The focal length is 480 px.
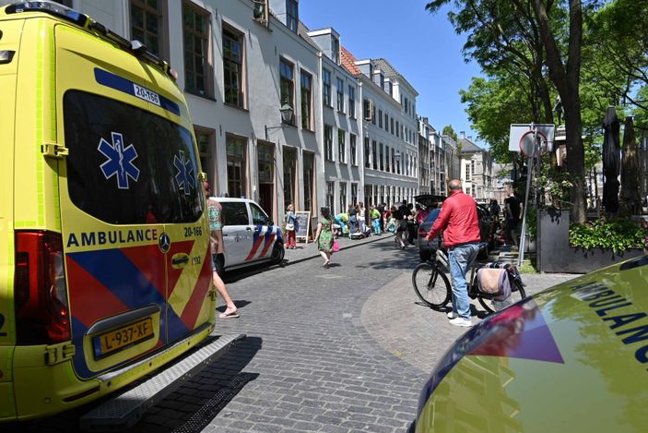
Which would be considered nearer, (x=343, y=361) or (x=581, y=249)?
(x=343, y=361)

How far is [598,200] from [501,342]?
19.0m

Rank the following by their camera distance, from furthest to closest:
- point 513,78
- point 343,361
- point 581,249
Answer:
1. point 513,78
2. point 581,249
3. point 343,361

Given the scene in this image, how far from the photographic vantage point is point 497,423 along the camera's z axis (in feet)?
4.35

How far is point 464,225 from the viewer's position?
5.89 meters

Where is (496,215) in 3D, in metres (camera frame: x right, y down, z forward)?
(7.82, -0.04, 21.59)

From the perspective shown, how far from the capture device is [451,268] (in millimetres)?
6072

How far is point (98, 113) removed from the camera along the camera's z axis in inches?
115

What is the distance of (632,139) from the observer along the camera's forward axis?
1388 cm

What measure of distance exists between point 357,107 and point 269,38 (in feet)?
40.9

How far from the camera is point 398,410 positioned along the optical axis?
3603mm

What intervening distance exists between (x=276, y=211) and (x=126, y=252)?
53.9 ft

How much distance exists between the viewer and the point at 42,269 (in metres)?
2.46

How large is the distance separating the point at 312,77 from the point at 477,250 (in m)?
18.8

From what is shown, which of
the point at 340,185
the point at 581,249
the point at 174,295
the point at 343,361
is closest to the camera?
the point at 174,295

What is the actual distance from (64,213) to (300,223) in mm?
17320

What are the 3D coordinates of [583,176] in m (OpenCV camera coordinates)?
(5.40, -0.83, 9.91)

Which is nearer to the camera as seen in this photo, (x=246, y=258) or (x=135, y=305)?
(x=135, y=305)

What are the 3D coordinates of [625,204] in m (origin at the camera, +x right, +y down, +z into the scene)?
(8.66, -0.35, 13.63)

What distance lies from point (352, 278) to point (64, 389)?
814 cm

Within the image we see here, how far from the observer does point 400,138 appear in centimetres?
4305

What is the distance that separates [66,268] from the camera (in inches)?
101

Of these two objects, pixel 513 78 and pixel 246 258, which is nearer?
pixel 246 258
